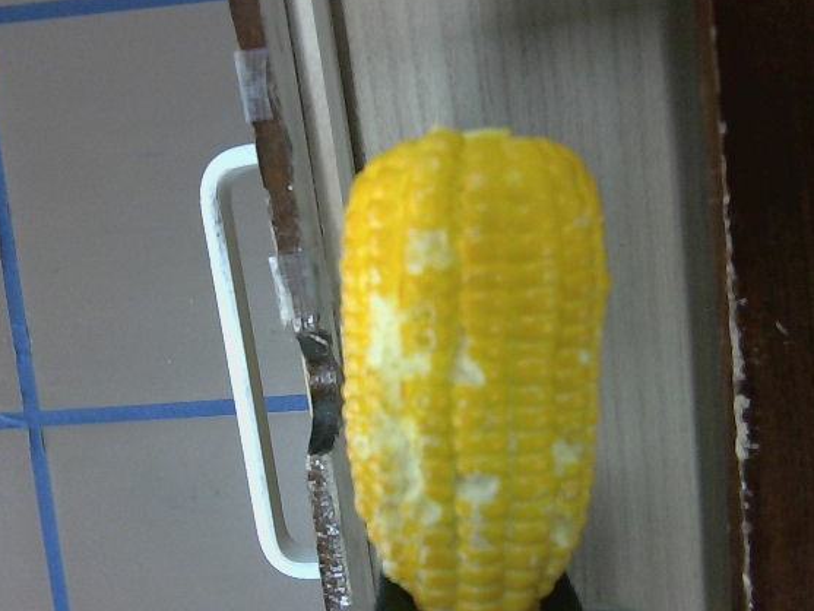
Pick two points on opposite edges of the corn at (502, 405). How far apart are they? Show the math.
True span ≈ 4.4 cm
Opposite edges: (345, 405), (595, 405)
Span in the image = 595 - 345 = 250 px
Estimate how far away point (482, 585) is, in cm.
11.4
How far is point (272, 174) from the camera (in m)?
0.193
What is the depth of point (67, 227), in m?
0.386
